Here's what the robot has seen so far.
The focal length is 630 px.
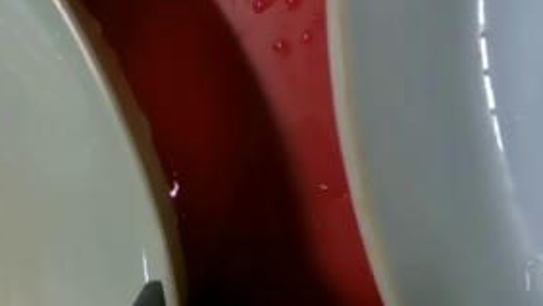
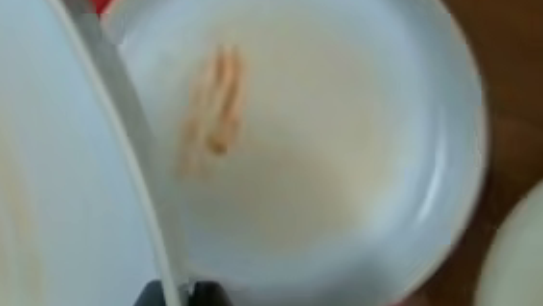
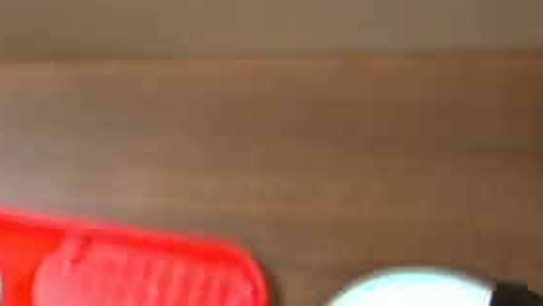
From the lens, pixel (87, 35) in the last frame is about 652 millimetres away.
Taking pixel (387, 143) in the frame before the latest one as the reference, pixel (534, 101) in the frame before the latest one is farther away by 49 millimetres.
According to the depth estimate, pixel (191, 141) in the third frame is 614 millimetres from the camera.
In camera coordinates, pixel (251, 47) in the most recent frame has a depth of 655 millimetres.
